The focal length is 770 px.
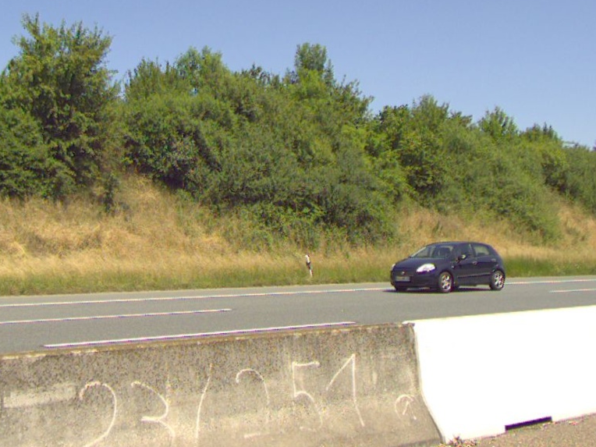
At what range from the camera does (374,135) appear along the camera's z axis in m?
42.5

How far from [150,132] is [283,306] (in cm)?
1938

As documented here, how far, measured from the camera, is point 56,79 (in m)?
29.8

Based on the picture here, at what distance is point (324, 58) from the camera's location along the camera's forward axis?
5248 centimetres

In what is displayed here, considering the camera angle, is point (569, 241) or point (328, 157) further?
point (569, 241)

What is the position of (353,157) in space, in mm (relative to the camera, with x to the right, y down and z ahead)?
(2626, -3185, 40116)

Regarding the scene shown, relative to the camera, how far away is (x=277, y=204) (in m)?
33.7

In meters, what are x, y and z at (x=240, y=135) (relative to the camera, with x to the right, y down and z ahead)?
(-2.68, -3.92, 35.67)

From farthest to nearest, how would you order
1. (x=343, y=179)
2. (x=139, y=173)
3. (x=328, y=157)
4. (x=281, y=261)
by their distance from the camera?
(x=328, y=157) > (x=343, y=179) > (x=139, y=173) > (x=281, y=261)

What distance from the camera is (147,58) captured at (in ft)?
144

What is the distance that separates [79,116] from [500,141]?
35.6 m

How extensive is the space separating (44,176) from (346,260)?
12.1 m

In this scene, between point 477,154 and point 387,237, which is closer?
point 387,237

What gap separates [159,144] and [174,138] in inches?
29.5

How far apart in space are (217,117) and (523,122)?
133 ft

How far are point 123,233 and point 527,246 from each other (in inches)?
806

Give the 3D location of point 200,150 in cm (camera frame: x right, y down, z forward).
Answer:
(-435, -313, 3454)

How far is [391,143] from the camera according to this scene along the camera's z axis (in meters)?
43.6

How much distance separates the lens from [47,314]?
1352 cm

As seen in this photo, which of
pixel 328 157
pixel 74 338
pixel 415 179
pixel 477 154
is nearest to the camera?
pixel 74 338

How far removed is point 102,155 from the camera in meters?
33.8

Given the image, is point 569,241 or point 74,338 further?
point 569,241

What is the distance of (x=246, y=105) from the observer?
120 ft
